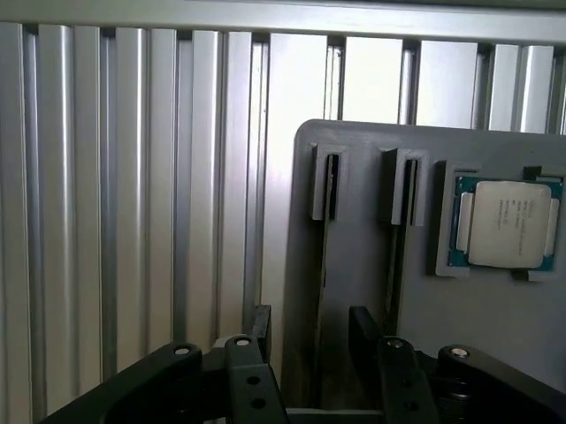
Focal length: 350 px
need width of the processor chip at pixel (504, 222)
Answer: 5.2 cm.
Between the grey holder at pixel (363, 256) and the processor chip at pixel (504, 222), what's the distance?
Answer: 7.0 cm.
